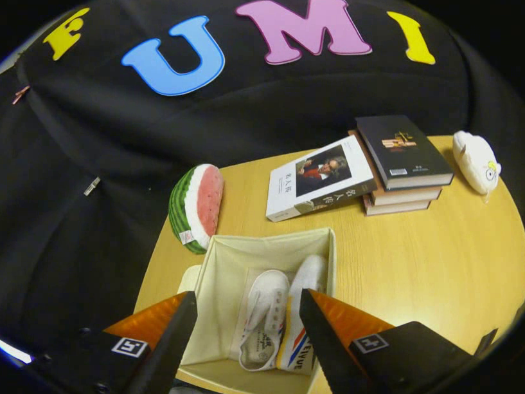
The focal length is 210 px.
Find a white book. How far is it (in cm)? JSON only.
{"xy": [318, 179], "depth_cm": 45.1}
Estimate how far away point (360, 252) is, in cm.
38.9
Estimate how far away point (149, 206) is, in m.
0.905
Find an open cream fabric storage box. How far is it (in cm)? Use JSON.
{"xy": [225, 276], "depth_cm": 39.0}
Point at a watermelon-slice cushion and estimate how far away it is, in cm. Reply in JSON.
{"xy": [196, 206], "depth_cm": 52.7}
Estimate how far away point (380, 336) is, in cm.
6.8
